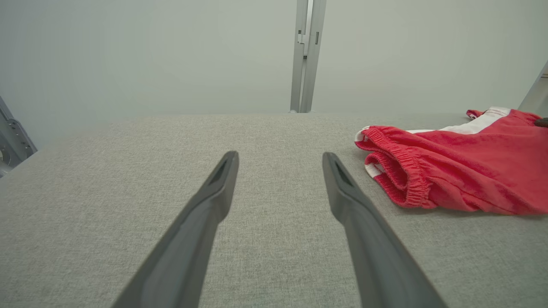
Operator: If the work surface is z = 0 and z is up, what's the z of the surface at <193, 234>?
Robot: Around 13.0 centimeters
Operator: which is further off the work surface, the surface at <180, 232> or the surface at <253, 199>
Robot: The surface at <180, 232>
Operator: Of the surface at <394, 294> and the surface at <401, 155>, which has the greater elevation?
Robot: The surface at <394, 294>
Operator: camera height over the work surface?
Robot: Around 19.0 centimeters
